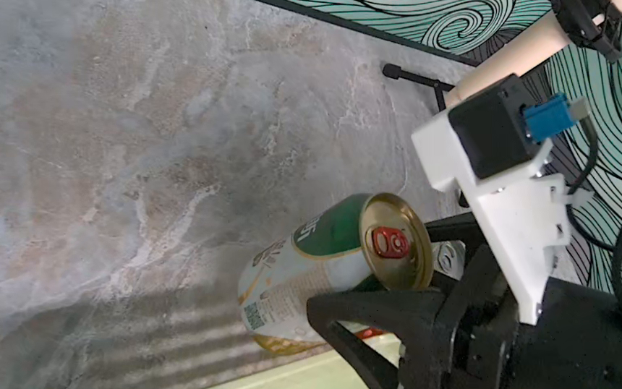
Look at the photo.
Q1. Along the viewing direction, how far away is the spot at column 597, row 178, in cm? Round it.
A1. 74 cm.

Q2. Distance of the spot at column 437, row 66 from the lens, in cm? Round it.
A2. Roughly 69 cm.

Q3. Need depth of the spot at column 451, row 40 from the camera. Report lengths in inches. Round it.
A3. It's about 30 in away.

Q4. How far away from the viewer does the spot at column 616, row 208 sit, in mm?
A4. Depth: 718 mm.

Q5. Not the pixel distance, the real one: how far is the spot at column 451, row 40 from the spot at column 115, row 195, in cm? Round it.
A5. Around 60 cm, point to point.

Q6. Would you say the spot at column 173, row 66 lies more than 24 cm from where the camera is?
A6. yes

